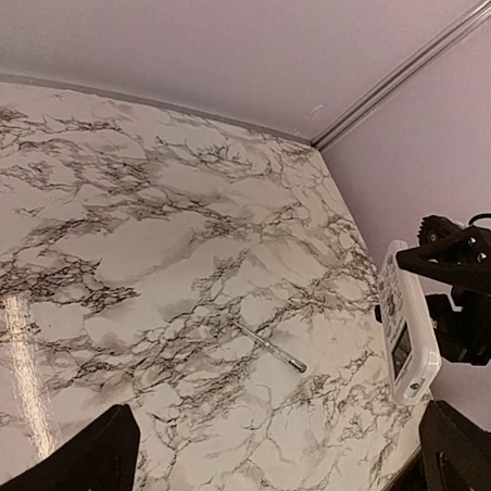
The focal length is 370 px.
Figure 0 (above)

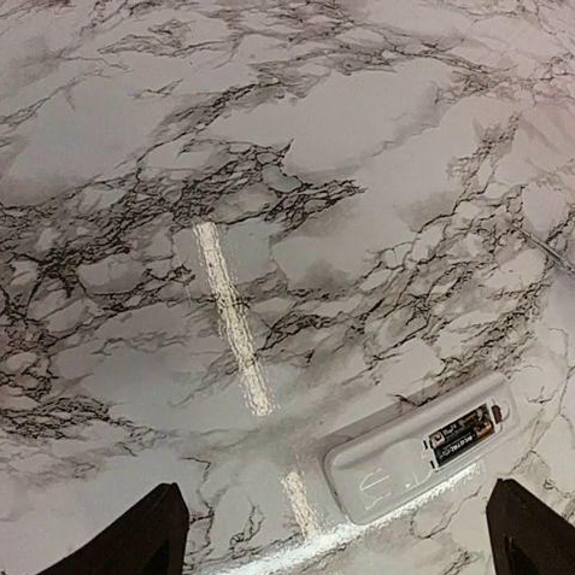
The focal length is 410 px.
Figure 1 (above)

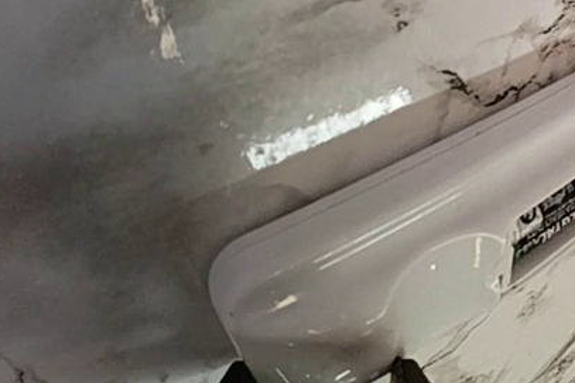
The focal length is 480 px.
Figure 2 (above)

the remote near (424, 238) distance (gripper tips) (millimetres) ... 41
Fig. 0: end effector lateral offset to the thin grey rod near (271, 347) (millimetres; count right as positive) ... -8
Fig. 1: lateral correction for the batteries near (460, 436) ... right
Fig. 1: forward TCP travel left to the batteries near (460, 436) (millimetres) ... 111
